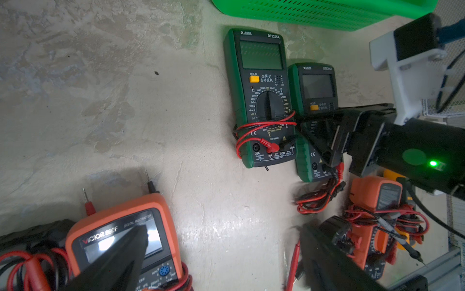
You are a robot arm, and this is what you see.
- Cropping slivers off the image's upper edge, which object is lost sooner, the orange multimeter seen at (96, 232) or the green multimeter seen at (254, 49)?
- The green multimeter.
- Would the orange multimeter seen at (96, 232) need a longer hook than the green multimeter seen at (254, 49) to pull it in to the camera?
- No.
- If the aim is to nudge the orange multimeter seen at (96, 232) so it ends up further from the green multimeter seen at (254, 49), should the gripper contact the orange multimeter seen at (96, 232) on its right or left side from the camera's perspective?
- Right.
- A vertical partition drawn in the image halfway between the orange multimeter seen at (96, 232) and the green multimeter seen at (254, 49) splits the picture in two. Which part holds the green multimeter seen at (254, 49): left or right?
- Right.
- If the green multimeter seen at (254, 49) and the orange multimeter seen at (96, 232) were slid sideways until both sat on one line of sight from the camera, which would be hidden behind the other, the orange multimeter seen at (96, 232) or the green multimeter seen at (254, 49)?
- The green multimeter.
